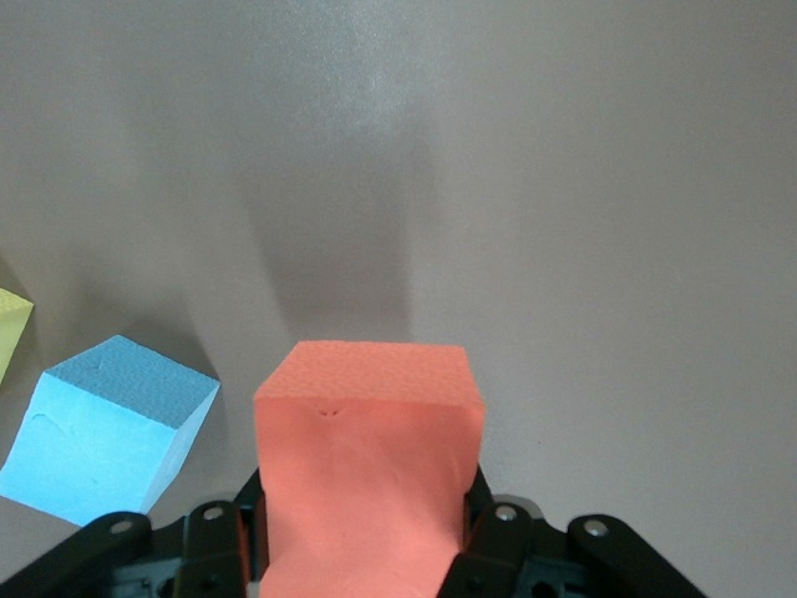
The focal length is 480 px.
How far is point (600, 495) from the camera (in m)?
0.28
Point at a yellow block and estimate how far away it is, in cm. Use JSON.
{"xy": [15, 308], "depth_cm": 23.8}
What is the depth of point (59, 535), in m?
0.28
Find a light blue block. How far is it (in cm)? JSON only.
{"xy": [115, 416], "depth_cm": 20.2}
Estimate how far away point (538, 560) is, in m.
0.10
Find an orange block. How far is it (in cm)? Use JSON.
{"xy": [369, 426], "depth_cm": 12.3}
